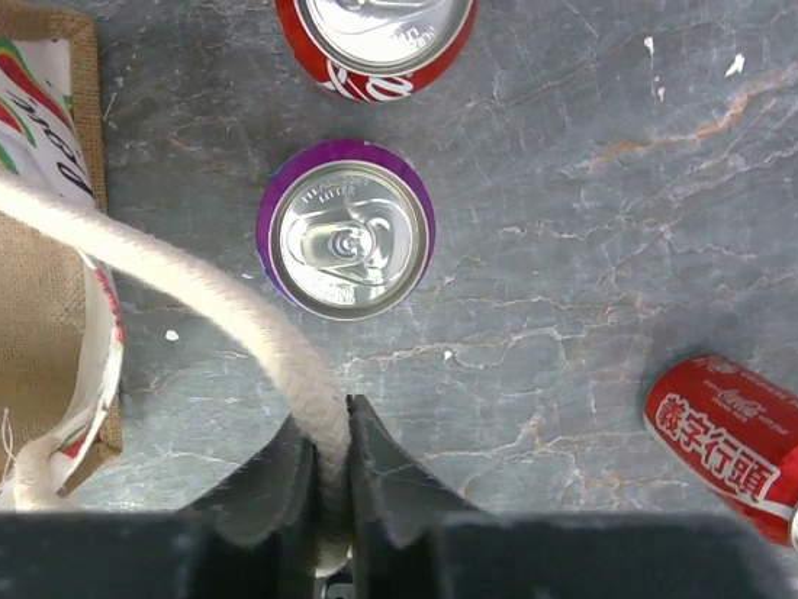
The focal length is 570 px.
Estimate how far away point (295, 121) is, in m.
0.28
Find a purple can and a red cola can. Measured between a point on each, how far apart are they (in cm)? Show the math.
Purple can: at (346, 228), depth ≈ 18.8 cm
Red cola can: at (376, 41), depth ≈ 16.9 cm
Difference across the image ≈ 5.3 cm
Depth difference = 18.8 - 16.9 = 1.9 cm
Straight-line distance = √(difference across the image² + depth difference²) = √(5.3² + 1.9²) = 5.6 cm
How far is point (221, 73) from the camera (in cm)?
27.1
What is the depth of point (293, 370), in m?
0.11
